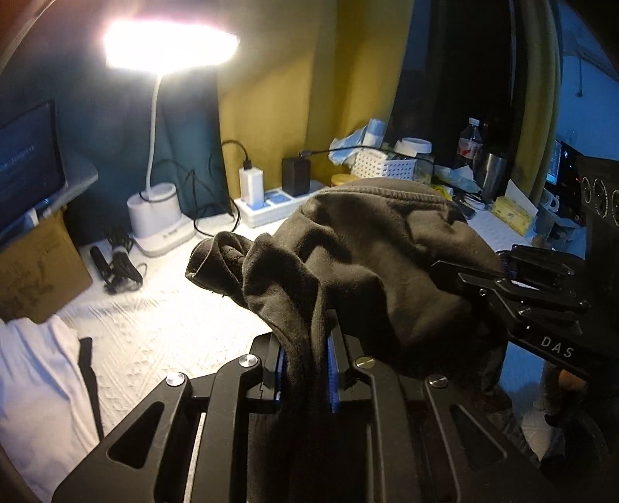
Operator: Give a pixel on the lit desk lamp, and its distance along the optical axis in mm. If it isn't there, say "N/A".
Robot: [161, 217], 323 millimetres
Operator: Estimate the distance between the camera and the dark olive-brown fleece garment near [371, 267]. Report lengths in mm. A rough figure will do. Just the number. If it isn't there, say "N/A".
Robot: 145
